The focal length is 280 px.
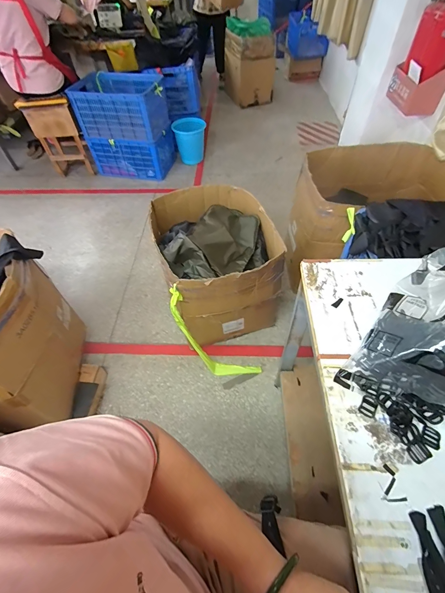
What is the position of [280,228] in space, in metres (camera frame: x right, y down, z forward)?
(0.425, -0.501, 2.089)

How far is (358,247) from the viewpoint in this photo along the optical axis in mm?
965

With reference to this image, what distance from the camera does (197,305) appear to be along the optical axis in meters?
1.111

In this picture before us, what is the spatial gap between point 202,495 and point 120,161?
239.3 cm

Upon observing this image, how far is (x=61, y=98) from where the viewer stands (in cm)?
190.9

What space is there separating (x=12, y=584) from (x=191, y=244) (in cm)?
90.6

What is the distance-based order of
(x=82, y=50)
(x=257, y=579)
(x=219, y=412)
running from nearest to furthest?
(x=257, y=579) → (x=219, y=412) → (x=82, y=50)

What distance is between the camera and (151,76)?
2050 millimetres

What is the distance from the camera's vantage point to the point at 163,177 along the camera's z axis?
2343 millimetres

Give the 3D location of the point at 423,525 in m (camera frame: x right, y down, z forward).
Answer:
(0.278, 0.316, 0.392)

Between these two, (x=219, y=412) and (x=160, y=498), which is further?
(x=219, y=412)

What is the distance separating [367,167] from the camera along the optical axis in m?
1.470

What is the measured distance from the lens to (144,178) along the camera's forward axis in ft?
7.534

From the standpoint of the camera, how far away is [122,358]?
137.0 cm

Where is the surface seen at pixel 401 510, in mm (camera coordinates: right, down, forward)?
(259, 310, 410)

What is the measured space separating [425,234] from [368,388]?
584 mm

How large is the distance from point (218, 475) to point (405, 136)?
2129 mm

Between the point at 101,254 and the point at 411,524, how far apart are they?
6.092 feet

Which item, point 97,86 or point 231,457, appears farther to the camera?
point 97,86

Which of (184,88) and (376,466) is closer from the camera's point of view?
(376,466)

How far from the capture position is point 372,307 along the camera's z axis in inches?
24.58

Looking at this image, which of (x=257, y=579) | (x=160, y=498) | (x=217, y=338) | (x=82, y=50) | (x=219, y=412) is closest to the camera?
(x=257, y=579)

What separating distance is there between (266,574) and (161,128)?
253.1 cm
